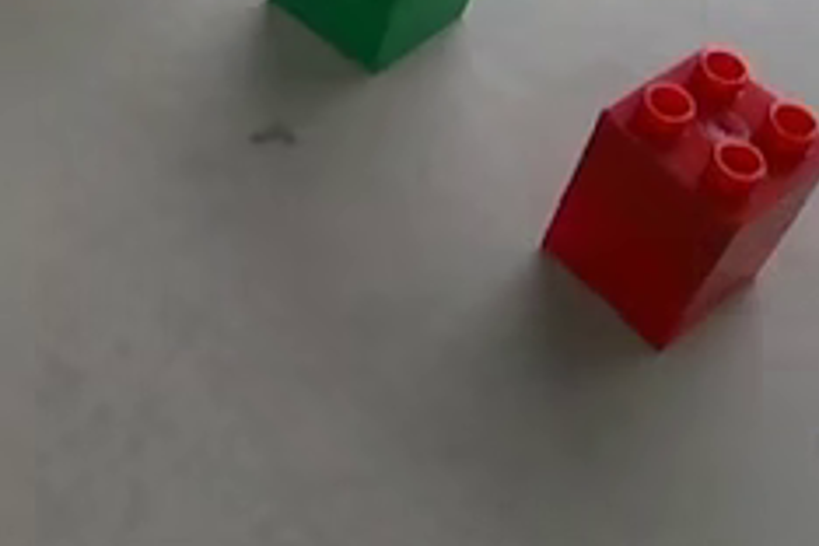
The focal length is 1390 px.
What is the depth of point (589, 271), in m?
0.252
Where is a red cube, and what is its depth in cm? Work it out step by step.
Position in the image: (698, 169)
Edges: (595, 288), (769, 92)
Size in pixels = √((769 − 595)² + (288 − 92)²) = 262 px
Actual size ≈ 4.5 cm
Distance = focal length × actual size / size in pixels = 1390 × 4.5 / 262 = 23.9 cm
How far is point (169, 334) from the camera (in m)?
0.239
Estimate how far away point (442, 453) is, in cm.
23.0
